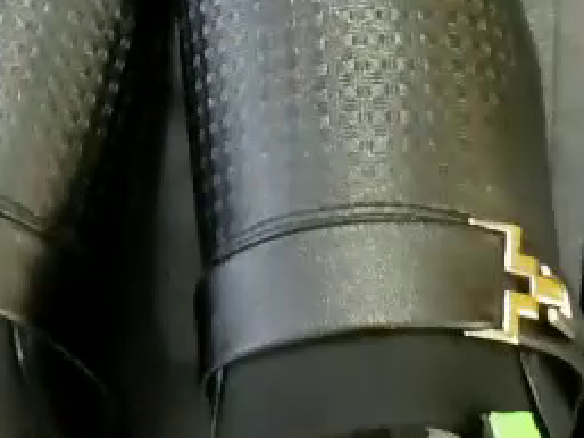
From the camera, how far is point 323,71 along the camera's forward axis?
0.552 ft

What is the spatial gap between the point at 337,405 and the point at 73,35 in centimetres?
10.4

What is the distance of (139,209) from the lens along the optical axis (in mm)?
244

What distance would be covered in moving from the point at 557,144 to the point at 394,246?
92mm

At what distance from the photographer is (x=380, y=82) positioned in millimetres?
167

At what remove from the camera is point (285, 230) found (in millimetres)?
160

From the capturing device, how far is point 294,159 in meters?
0.164

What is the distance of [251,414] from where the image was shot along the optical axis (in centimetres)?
15.3

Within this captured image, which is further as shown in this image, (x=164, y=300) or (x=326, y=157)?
(x=164, y=300)

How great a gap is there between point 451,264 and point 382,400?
0.095 feet

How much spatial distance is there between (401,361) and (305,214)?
0.034m

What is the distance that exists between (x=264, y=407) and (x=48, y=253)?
5.9 cm

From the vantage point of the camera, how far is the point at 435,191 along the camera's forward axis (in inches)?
6.25

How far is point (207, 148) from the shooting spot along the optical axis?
180 mm

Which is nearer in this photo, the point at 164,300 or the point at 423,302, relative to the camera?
the point at 423,302

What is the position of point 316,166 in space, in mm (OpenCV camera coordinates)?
(5, -10, 162)

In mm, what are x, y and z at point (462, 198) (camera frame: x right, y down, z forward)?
(33, -4, 160)

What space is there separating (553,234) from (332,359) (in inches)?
2.31

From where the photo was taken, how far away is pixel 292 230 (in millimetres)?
159

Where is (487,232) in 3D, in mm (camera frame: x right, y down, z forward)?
(38, 3, 158)
